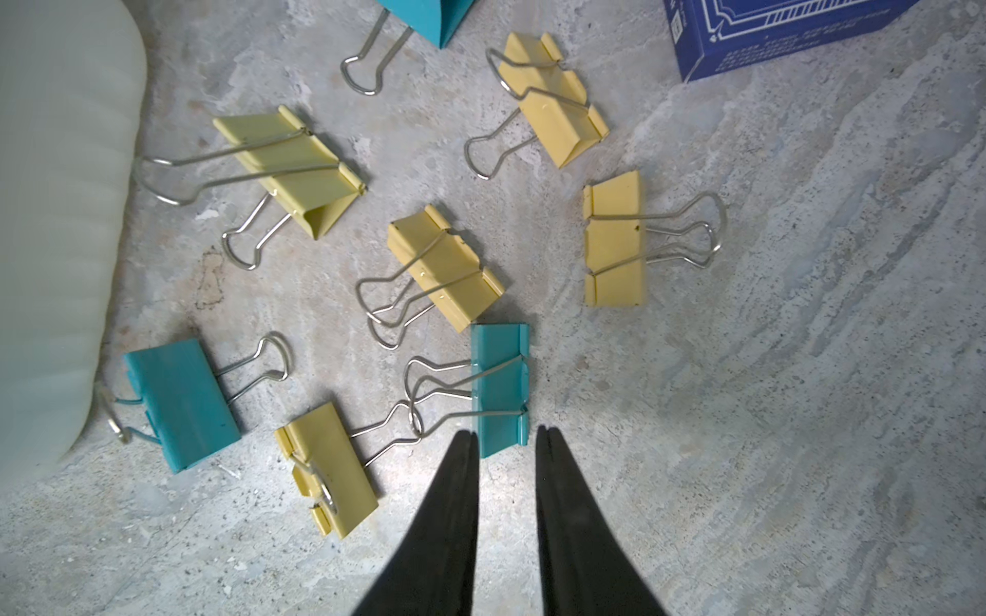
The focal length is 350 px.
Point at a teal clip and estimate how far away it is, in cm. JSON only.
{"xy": [499, 390], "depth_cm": 15.3}
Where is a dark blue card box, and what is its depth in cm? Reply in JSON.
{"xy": [774, 32], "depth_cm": 14.6}
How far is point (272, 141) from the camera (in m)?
0.15
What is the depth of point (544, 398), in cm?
16.1
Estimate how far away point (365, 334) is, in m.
0.16
